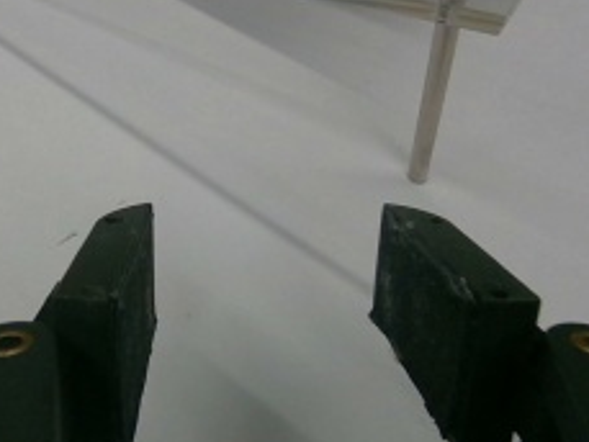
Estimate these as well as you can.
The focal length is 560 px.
Give me the depth of the spot at 91,124. I need it in centimetres.
Answer: 17.9
Say the depth of the spot at 394,281. I need it in centimetres.
Answer: 9.4
So how far away from us is the spot at 520,391 in this picture (centimetres)?
Answer: 7.6
How do the spot at 189,399 and the spot at 374,181 compare, which is closer to the camera?
Answer: spot at 189,399
